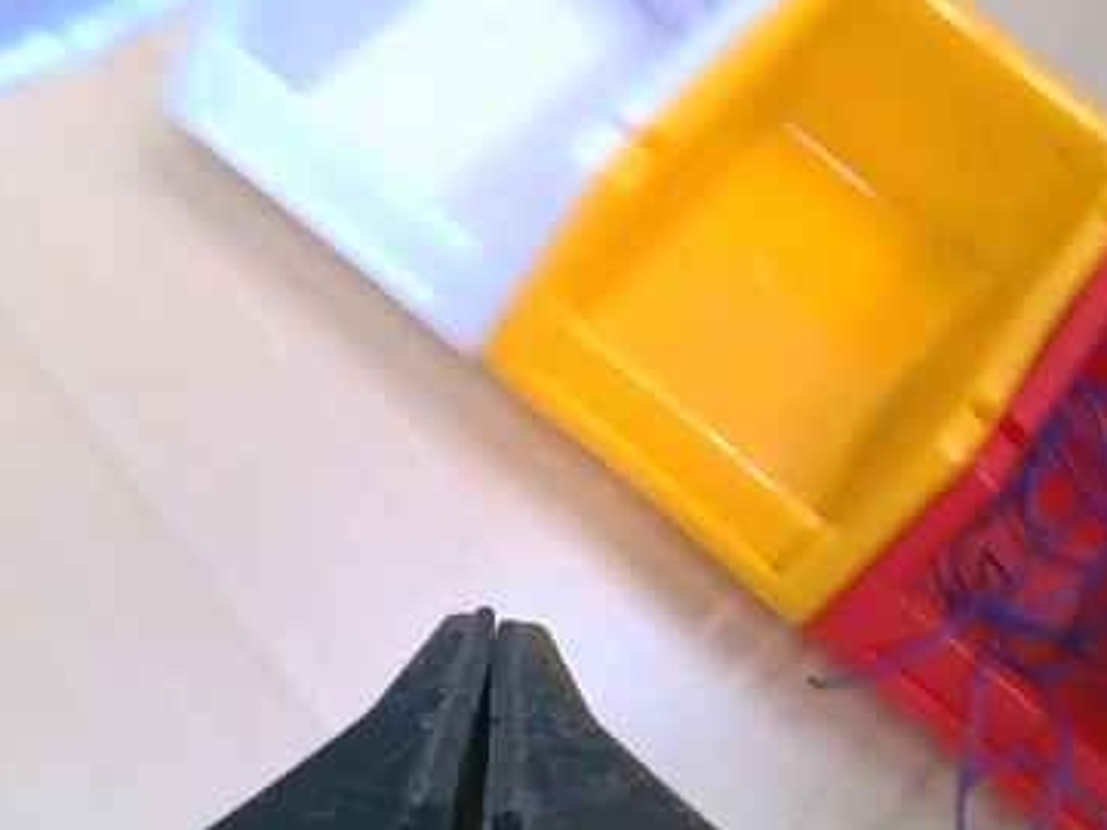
In which direction, left or right, would the yellow bin at (788,315) need to slide to be horizontally centred in this wrist-camera image? Left.
if the fingers only open to 26 cm, is the yellow bin at (788,315) too wide for them? Return a boolean. False
